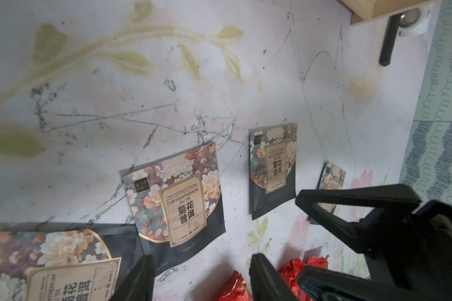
1. L/R offset to the packet at 271,142 from the tips, in metres?
right: 0.074
2. how far do I still have to push forward to be even with the packet at 271,142
Measure in metres.
0.132
3. In the wrist cam, what up/down offset separates the end effector's pointing axis from the packet at 271,142, in metres?
up: 0.003
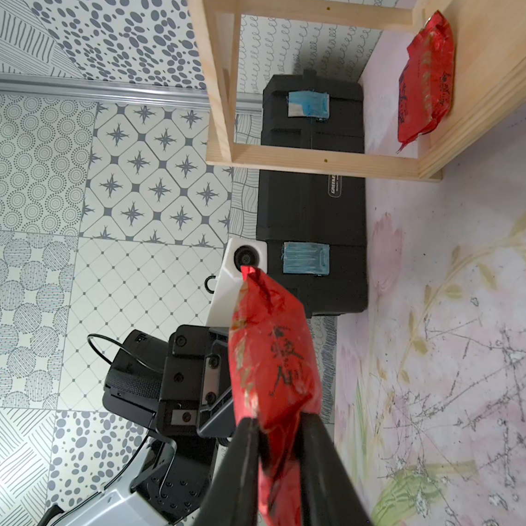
4. L/R offset to the red pouch at 426,76 from the tips, in metres?
right: 0.122
5. how far do I still have to push forward to be even with the red pouch at 426,76
Measure in metres.
0.229
6. In the wrist cam, what up/down offset separates the end effector's pointing axis from the red pouch at 426,76, in metres?
up: 0.096
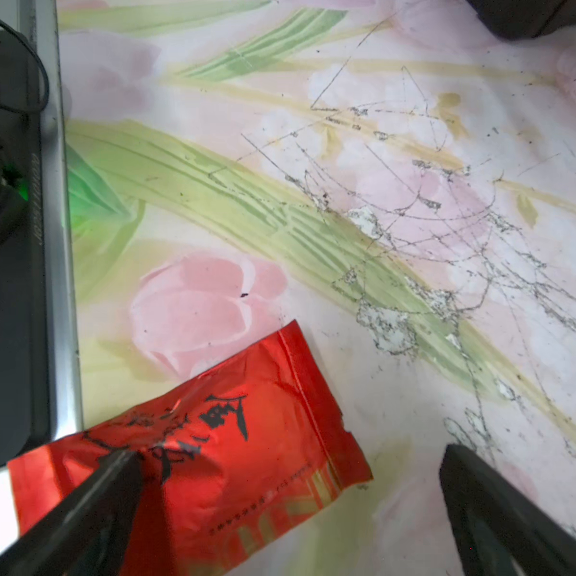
7. L/R offset to the red pouch from the tips, in metres?
left: 0.015
8. how far do I still have to push forward to be even with the red pouch
Measure in metres.
0.008
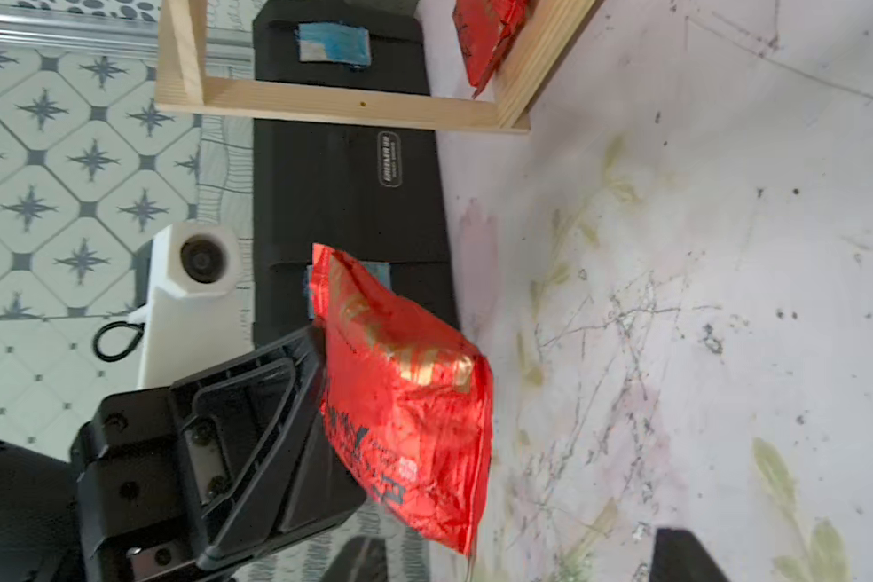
9. L/R offset to the red pouch at 410,389 from the tips, in metres?
left: 0.027
10. how far do I still have to push forward to be even with the red pouch at 410,389
Measure in metres.
0.057
